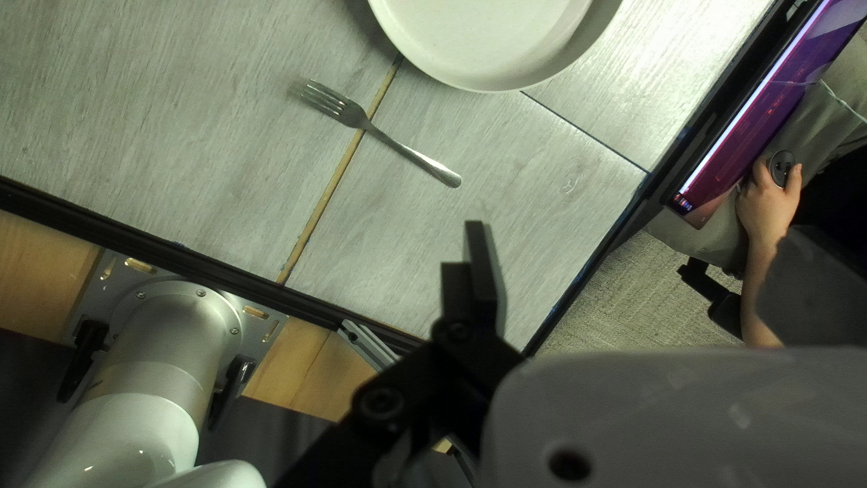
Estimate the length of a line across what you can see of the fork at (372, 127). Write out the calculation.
Physical span ≈ 17.8 cm
Edge pixels: (304, 87), (461, 179)
Span in the image = √((461 - 304)² + (179 - 87)²) = 182 px
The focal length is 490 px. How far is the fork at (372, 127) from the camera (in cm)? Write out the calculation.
Distance = focal length · physical span / span in the image = 490 · 17.8 / 182 = 47.9 cm
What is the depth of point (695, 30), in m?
0.49
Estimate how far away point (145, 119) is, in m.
0.43
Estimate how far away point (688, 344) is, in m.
1.71
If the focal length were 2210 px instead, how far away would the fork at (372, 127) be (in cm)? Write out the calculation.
Distance = focal length · physical span / span in the image = 2210 · 17.8 / 182 = 216.1 cm
